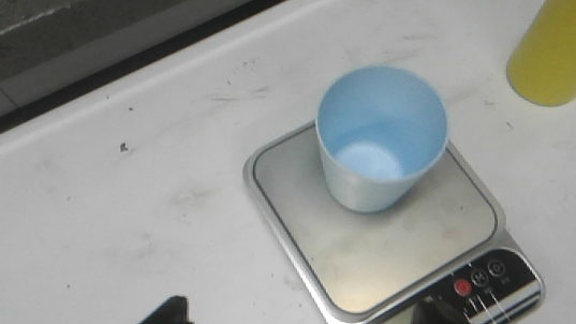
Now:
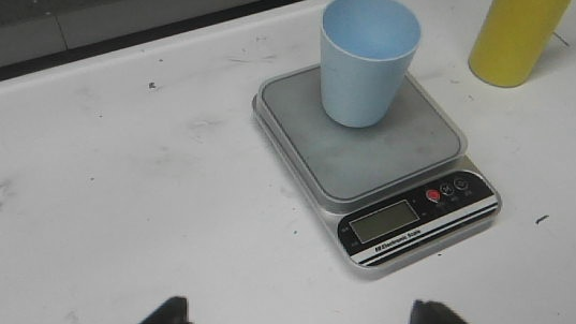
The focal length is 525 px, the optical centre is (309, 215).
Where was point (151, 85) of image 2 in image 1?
[123, 146]
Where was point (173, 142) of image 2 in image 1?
[155, 226]
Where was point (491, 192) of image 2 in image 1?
[533, 276]
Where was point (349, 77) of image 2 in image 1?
[355, 185]
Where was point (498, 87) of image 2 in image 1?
[542, 106]
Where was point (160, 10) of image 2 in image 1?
[122, 44]
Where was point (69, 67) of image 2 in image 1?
[25, 130]
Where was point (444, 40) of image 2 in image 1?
[475, 39]
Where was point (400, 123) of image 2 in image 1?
[422, 196]
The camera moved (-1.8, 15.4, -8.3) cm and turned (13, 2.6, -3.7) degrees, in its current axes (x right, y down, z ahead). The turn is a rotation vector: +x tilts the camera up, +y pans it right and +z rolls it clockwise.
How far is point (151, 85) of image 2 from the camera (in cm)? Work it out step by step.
In image 1: (123, 146)
Lens distortion: small
With the camera's turn undone = (123, 146) rotated by (-13, -2.6, 3.7) degrees = (98, 253)
Disparity in y = 253 - 85 = 168 px
Pixels from centre = 253 - 215 = 38 px
Depth = (focal length · move down - pixels from centre · move ahead) / disparity = (525 · 15.4 - 38 · (-8.3)) / 168 = (8085 - (-315.4)) / 168 = 8400.4 / 168 = 50.0 cm
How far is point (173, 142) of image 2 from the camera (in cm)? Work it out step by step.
In image 1: (155, 226)
Lens distortion: small
With the camera's turn undone = (155, 226) rotated by (-13, -2.6, 3.7) degrees = (119, 337)
Disparity in y = 337 - 142 = 195 px
Pixels from centre = 337 - 215 = 122 px
Depth = (focal length · move down - pixels from centre · move ahead) / disparity = (525 · 15.4 - 122 · (-8.3)) / 195 = (8085 - (-1012.6)) / 195 = 9097.6 / 195 = 46.7 cm
